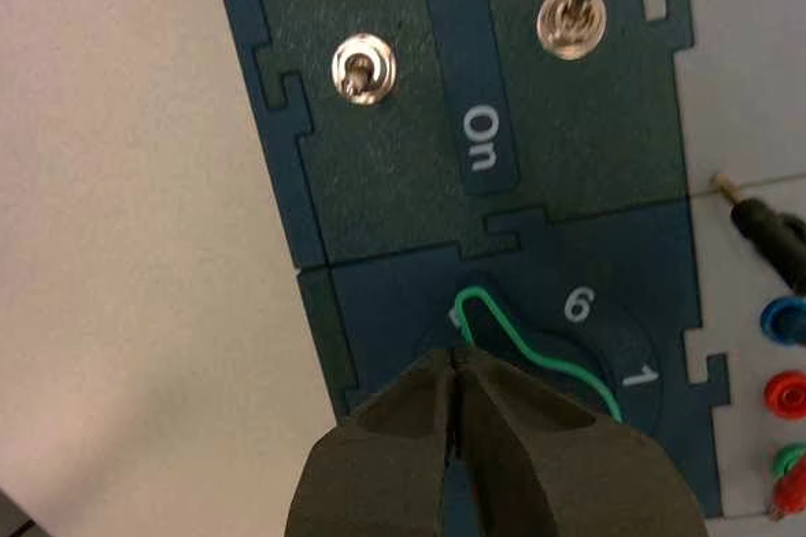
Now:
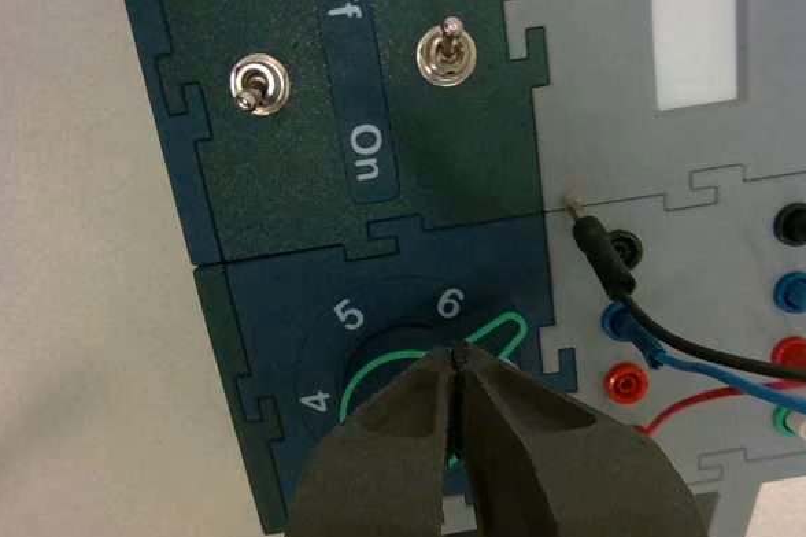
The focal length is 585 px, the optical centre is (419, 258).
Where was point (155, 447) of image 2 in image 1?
[256, 457]
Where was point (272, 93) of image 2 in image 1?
[377, 78]
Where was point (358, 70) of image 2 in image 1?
[471, 46]
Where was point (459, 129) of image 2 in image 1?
[588, 105]
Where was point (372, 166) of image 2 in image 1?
[488, 153]
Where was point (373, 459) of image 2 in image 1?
on the gripper
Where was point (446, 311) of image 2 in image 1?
[573, 314]
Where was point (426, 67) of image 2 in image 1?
[549, 37]
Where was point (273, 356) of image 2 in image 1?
[382, 367]
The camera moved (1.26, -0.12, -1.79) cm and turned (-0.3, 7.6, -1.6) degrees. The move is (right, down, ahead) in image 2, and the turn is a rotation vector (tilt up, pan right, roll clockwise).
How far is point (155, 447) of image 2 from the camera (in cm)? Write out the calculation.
Match in image 1: (256, 457)
Lens distortion: small
Corrected for the turn = (256, 457) rotated by (0.3, -7.6, 1.6) degrees = (163, 457)
Disparity in y = 457 - 447 = 10 px
Pixels from centre = 457 - 258 = 199 px
Depth = (focal length * move down - pixels from centre * move ahead) / disparity = (585 * (-0.12) - 199 * (-1.79)) / 10 = (-70.2 - (-356.21)) / 10 = 286.01 / 10 = 28.6 cm
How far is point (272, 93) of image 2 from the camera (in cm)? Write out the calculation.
Match in image 1: (377, 78)
Lens distortion: small
Corrected for the turn = (377, 78) rotated by (0.3, -7.6, 1.6) degrees = (303, 69)
Disparity in x = 303 - 272 = 31 px
Pixels from centre = 303 - 419 = -116 px
Depth = (focal length * move right - pixels from centre * move ahead) / disparity = (585 * 1.26 - (-116) * (-1.79)) / 31 = (737.1 - 207.64) / 31 = 529.46 / 31 = 17.1 cm
